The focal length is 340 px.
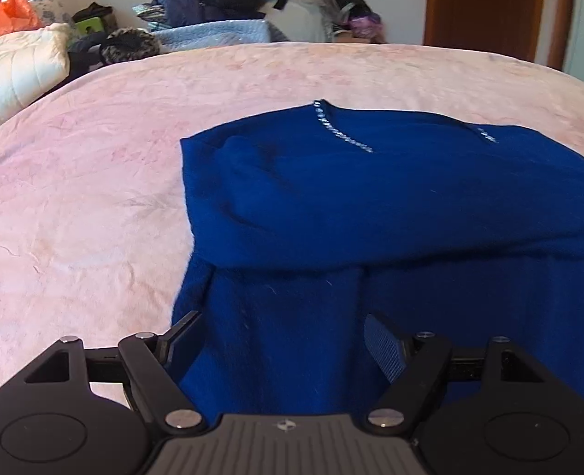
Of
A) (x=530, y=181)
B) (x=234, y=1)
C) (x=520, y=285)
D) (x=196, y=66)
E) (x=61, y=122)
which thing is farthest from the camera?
(x=234, y=1)

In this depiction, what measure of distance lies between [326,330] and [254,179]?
0.458 ft

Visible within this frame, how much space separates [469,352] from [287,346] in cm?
11.0

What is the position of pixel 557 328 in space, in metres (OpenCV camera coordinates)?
(0.173, 0.060, 0.170)

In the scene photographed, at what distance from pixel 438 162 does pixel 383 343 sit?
23.8 cm

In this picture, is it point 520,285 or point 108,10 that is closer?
point 520,285

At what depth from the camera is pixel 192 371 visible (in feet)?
0.556

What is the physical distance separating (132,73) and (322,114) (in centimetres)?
43.4

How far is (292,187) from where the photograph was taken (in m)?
0.273

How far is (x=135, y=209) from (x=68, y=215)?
7.5 cm

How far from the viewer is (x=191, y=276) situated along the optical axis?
219 mm

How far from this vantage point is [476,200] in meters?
0.255

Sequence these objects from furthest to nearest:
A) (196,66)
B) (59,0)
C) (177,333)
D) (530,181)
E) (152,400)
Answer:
1. (59,0)
2. (196,66)
3. (530,181)
4. (177,333)
5. (152,400)

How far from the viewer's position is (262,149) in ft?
1.022

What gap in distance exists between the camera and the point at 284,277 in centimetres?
22.0

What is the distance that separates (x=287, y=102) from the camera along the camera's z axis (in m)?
0.413

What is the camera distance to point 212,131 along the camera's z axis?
32.5 cm

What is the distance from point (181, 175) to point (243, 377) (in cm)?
19.0

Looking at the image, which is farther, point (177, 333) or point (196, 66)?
point (196, 66)

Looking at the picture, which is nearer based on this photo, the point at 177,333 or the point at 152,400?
the point at 152,400

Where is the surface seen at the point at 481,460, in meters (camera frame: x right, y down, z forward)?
(0.032, 0.037, 0.042)

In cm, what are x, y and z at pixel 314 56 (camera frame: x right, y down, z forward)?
(4.1, -31.9, 55.1)

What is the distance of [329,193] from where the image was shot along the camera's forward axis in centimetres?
26.8
